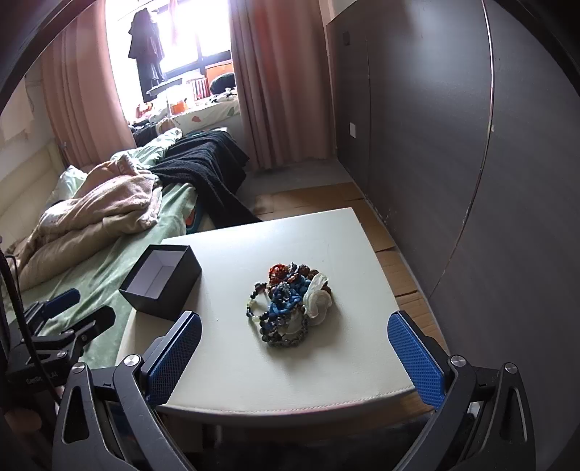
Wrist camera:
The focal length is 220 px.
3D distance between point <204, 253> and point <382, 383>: 37 centimeters
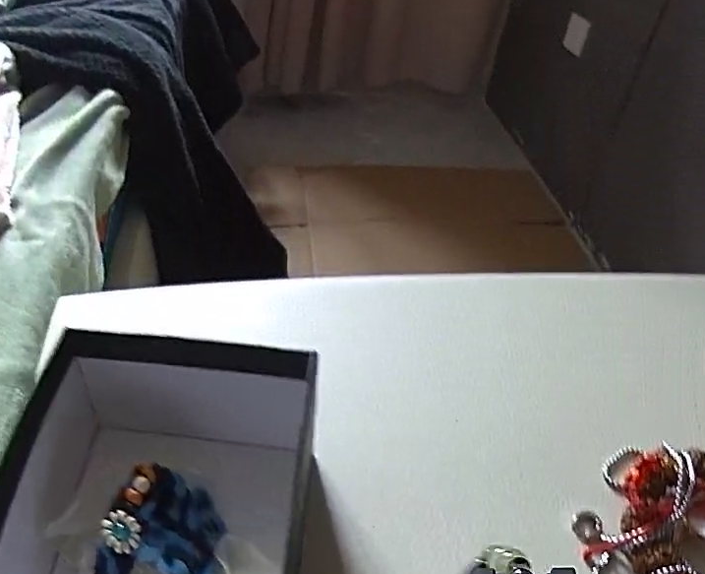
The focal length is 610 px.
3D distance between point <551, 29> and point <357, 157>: 56 centimeters
